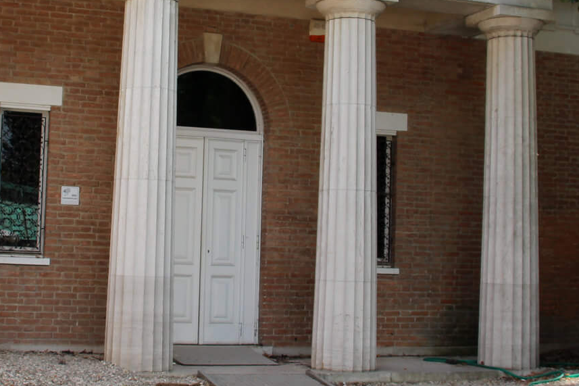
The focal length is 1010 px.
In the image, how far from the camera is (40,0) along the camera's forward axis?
12320 millimetres

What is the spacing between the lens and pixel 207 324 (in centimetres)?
1304

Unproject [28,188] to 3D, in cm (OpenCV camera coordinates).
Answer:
(-324, -5, 1234)

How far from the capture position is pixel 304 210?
13.5 m

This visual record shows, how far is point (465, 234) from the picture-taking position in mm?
14248

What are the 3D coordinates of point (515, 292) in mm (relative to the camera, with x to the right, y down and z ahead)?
(2691, 1178, 12317)

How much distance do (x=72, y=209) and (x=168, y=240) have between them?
6.87 feet

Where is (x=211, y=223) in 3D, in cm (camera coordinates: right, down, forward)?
(-103, 39, 1311)

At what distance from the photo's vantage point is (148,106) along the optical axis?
1082 centimetres

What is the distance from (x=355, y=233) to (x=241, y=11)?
3580 mm

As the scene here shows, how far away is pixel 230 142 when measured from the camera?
43.5 feet

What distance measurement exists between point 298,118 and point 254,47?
1112 mm

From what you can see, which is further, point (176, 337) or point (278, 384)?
point (176, 337)

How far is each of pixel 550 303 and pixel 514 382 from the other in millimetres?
3245

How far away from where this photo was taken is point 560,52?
14861mm

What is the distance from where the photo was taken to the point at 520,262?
1232cm

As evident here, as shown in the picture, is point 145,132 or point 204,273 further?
point 204,273

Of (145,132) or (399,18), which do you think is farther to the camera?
(399,18)

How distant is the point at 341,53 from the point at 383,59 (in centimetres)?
226

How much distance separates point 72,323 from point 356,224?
12.1 ft

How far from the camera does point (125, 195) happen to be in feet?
35.3
